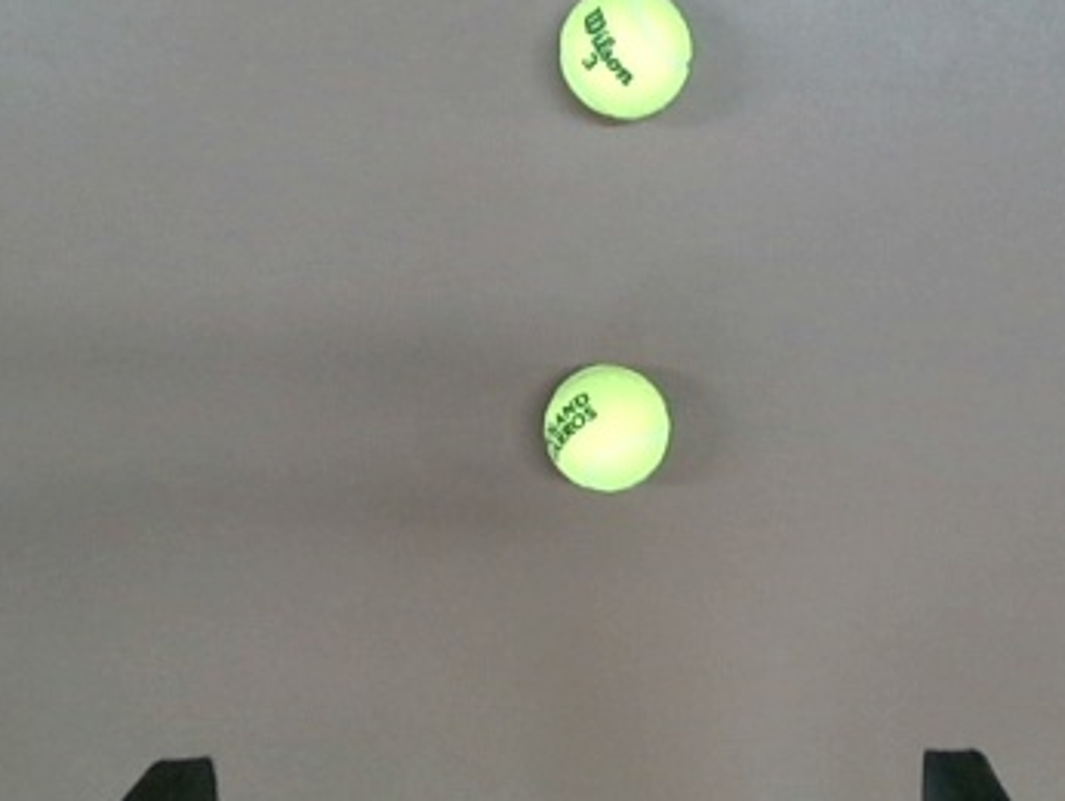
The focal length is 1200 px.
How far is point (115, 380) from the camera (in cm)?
68.4
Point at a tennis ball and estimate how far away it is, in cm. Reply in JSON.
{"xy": [626, 41], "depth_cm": 58.6}
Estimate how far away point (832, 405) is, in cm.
67.9
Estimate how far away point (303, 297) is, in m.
0.673
